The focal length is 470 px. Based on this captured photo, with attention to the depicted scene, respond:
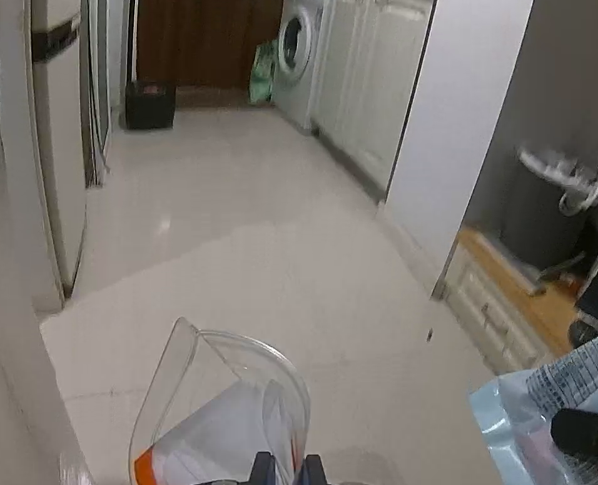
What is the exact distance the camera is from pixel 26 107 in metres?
0.843

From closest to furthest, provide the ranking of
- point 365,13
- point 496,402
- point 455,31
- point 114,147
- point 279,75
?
point 496,402 → point 455,31 → point 365,13 → point 114,147 → point 279,75

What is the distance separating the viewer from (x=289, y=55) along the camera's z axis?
253.9 cm

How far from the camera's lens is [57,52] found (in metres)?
0.931

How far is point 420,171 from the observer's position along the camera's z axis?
4.854ft

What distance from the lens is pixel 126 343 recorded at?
1.060 meters

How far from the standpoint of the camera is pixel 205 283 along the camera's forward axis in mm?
1296

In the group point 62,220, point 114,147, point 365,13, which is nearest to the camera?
point 62,220

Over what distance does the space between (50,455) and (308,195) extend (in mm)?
1538

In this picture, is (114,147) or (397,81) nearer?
(397,81)

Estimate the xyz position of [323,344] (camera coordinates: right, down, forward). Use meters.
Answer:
(0.061, 0.256, 1.159)

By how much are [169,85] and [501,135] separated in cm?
179.1

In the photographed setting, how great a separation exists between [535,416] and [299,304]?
1.090 meters

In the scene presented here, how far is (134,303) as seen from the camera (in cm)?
118.8

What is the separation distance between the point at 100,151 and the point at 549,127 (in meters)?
1.530

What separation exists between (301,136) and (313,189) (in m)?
0.661

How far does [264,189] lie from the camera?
1.861 m

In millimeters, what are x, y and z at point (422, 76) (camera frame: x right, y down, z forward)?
(394, -560, 1430)

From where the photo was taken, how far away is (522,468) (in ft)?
0.625

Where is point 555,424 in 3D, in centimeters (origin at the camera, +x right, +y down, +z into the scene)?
(12.1, 7.8, 18.1)

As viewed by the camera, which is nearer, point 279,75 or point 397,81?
point 397,81

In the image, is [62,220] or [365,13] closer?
[62,220]

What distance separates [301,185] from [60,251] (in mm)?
1074
